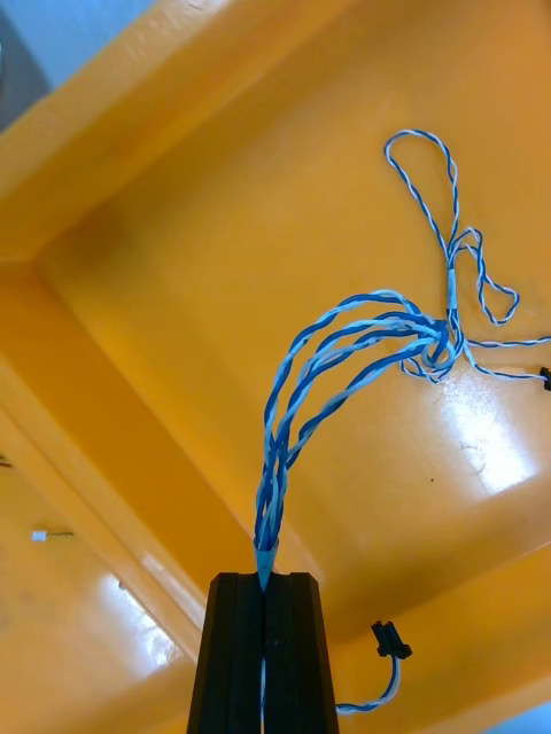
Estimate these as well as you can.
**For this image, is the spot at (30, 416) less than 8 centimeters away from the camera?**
No

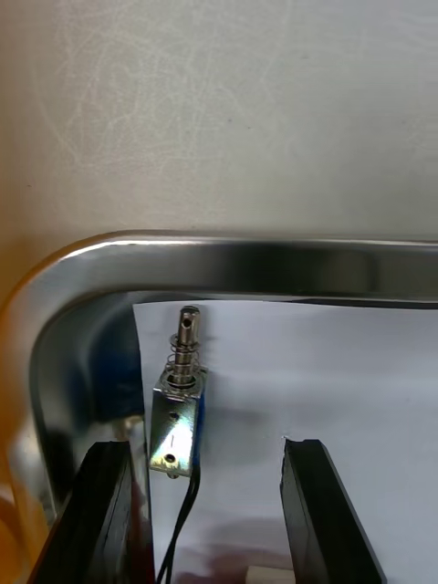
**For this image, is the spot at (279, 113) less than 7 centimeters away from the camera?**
No

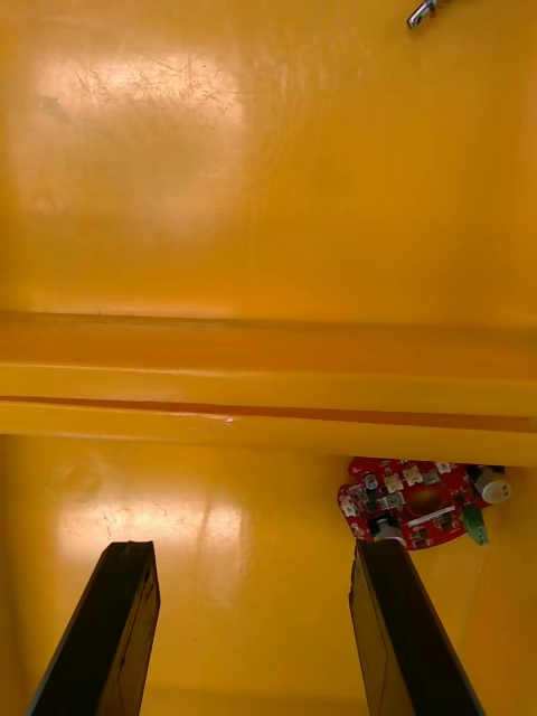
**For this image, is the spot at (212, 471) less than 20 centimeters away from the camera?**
No

